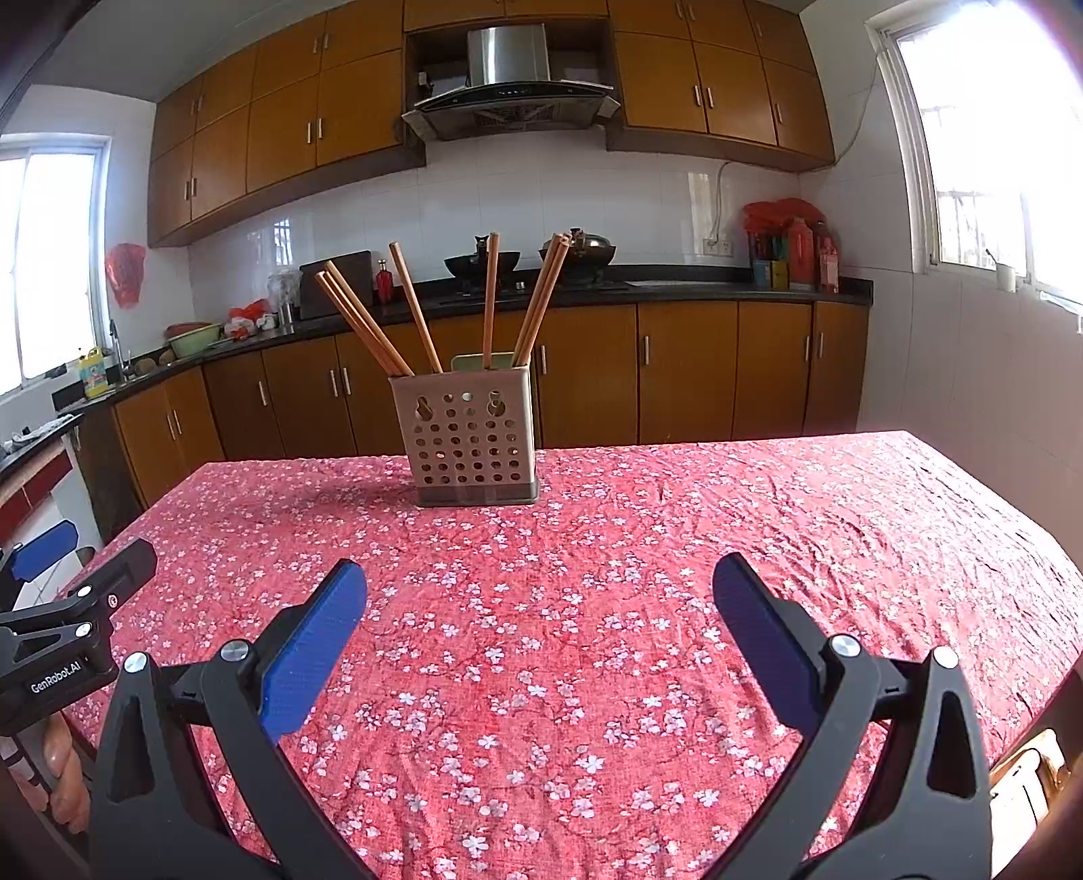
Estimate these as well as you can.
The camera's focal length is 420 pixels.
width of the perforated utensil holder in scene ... 12.6 cm
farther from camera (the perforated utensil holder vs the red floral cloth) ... the perforated utensil holder
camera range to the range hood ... 116.7 cm
